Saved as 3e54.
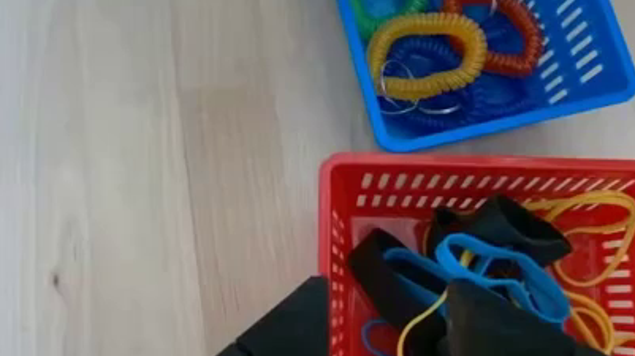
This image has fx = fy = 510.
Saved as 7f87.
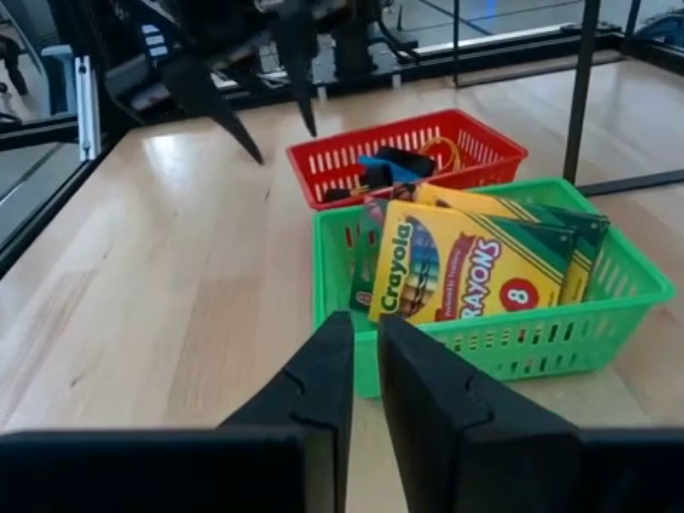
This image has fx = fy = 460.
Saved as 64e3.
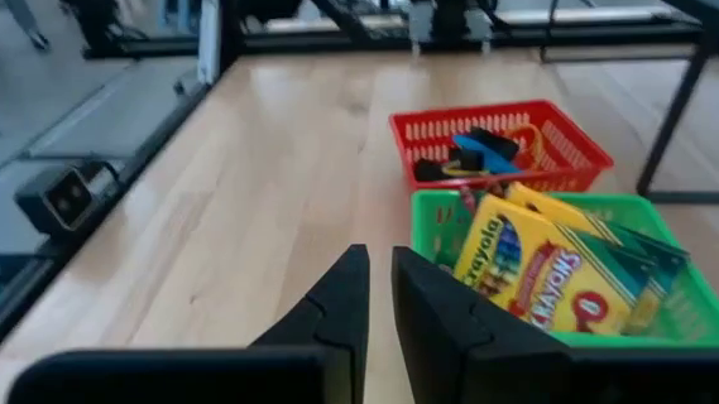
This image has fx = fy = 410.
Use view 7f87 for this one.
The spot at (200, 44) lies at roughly 0.307 meters from the camera.
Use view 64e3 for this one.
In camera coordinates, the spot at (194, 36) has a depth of 0.718 meters.
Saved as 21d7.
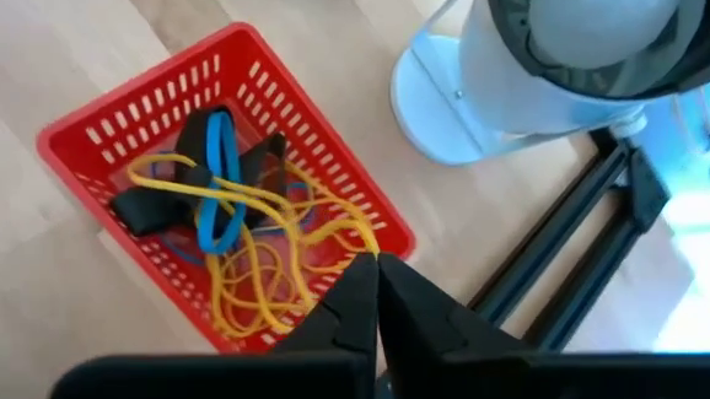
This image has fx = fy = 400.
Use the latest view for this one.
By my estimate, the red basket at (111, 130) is 0.186 meters from the camera.
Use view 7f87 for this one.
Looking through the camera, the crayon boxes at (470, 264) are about 0.244 meters away.
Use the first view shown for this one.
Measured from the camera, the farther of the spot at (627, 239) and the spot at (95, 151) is the spot at (95, 151).
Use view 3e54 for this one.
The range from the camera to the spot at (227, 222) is 0.249 meters.
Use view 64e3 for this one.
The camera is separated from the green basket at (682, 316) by 0.221 meters.
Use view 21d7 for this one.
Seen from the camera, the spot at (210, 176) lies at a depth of 0.187 meters.
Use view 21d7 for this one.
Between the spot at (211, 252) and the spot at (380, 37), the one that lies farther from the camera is the spot at (380, 37).
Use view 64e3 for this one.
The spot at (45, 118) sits 2.423 meters from the camera.
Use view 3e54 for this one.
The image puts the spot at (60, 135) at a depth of 0.259 meters.
